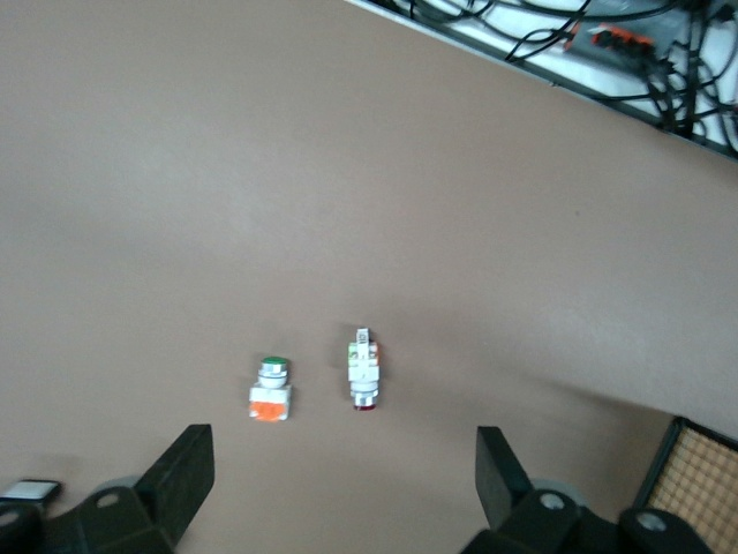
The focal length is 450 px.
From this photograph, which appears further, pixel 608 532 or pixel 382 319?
pixel 382 319

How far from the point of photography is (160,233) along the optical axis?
1.586 feet

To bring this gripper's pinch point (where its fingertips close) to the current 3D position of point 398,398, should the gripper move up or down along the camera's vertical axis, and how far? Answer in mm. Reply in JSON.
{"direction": "down", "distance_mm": 67}

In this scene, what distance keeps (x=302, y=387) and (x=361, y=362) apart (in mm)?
81

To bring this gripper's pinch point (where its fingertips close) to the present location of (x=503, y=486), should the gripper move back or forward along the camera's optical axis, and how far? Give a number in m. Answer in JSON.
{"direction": "back", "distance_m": 0.049}

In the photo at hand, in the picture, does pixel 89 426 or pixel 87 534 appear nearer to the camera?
pixel 87 534

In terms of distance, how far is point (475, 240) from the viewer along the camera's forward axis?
19.17 inches

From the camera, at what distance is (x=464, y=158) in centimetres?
48.3

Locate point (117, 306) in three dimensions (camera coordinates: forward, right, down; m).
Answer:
(0.487, -0.280, 0.027)

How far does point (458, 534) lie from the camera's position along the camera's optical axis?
502mm

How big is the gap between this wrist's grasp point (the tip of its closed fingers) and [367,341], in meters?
0.30

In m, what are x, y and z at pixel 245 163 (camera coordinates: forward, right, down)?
(0.481, -0.138, -0.128)

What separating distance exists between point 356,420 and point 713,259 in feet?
1.42

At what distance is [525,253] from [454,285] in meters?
0.09

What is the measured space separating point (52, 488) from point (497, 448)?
55.3cm

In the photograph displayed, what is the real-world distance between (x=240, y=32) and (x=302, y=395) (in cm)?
39.7

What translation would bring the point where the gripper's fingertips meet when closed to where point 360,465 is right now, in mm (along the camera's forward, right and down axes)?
(333, -3, 143)

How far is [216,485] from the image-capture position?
1.630ft

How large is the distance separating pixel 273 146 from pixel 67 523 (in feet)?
1.41

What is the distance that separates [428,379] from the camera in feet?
1.62

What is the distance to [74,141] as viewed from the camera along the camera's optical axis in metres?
0.48

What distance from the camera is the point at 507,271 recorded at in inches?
19.24

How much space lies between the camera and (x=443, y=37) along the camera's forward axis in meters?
0.48

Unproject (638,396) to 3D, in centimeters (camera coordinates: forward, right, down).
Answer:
(49.6, 29.7, 12.8)
